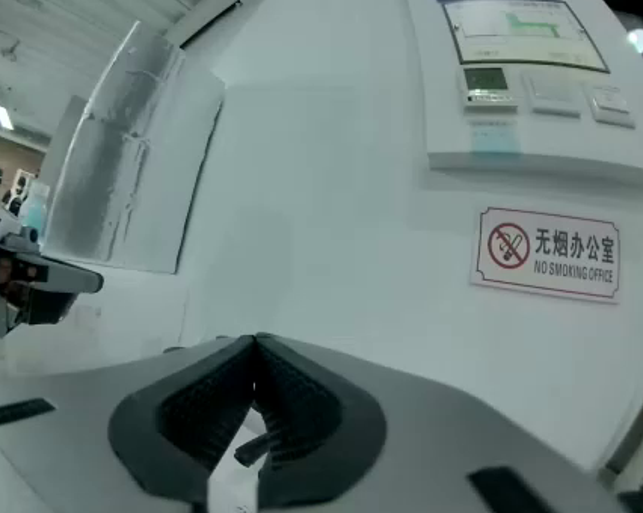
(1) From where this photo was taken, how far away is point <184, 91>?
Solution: 19.3 in
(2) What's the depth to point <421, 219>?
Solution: 14.9 in
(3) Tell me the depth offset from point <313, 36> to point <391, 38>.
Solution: -3.9 in
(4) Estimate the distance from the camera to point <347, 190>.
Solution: 17.0 in
